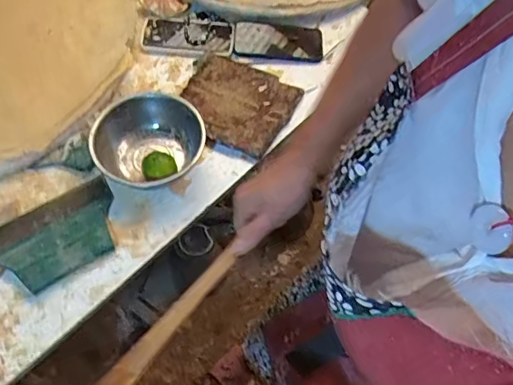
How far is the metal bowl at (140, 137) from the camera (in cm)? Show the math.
Edge pixels: (88, 140), (205, 140)
Real span across the line of sight ≈ 17.8 cm
Apparent span = 205 − 88 = 117 px
Focal length ≈ 510 px
Depth = focal length × real span ÷ apparent span = 510 × 17.8 ÷ 117 = 77.6 cm
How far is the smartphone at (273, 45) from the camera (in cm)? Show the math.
Edge pixels: (234, 38), (322, 46)
Real span across the line of sight ≈ 16.3 cm
Apparent span = √((322 − 234)² + (46 − 38)²) = 88 px
Depth = focal length × real span ÷ apparent span = 510 × 16.3 ÷ 88 = 94.5 cm
